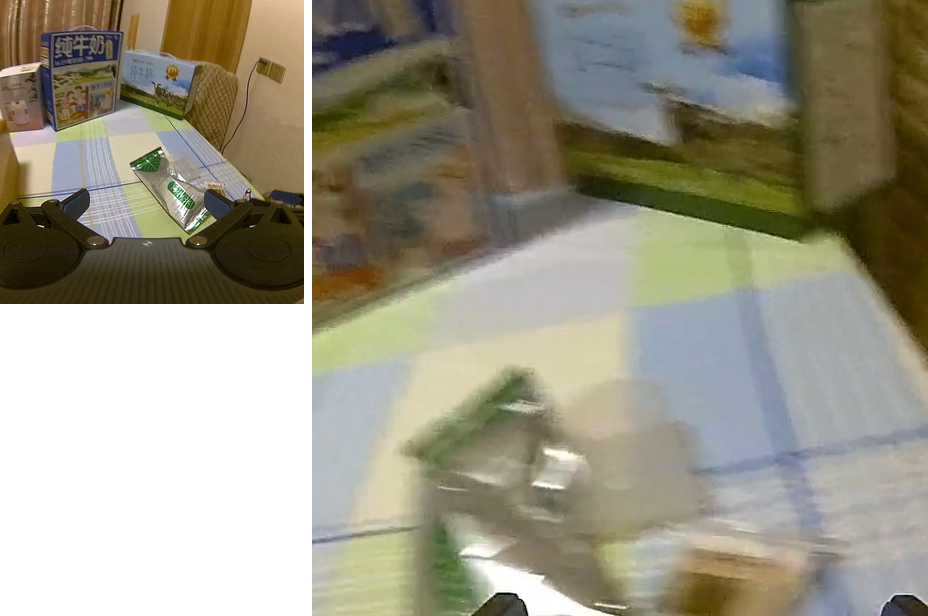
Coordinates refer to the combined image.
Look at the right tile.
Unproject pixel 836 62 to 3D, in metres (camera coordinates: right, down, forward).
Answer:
(0.147, -0.175, 0.526)

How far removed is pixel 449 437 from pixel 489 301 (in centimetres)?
20.5

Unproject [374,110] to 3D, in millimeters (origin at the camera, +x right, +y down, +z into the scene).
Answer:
(-182, -149, 561)

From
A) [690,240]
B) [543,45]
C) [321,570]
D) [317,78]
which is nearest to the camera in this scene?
[321,570]

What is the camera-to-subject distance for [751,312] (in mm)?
488

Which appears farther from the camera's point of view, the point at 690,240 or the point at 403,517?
the point at 690,240

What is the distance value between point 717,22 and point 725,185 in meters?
0.12

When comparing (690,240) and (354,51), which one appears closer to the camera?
(354,51)

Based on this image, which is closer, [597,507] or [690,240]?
[597,507]

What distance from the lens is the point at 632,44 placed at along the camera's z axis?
0.60 m

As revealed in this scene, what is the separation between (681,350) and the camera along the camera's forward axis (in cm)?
46.4

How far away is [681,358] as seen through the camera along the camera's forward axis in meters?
0.46

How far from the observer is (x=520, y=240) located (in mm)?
671

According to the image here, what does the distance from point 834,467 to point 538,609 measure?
15.9 cm

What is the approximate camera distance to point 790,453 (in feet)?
1.19

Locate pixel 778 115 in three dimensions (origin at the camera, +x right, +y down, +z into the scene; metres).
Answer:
(0.104, -0.132, 0.524)

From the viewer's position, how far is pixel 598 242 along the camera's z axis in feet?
2.06

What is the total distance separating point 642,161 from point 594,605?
45.6 centimetres

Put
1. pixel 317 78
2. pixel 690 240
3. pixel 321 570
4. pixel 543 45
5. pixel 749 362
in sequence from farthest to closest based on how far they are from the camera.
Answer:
pixel 543 45, pixel 690 240, pixel 317 78, pixel 749 362, pixel 321 570

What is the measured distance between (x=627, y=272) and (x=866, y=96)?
22.0 cm

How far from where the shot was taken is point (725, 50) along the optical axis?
0.53m

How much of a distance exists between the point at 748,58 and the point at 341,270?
33.7 cm

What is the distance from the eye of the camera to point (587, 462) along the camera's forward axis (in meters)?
0.39
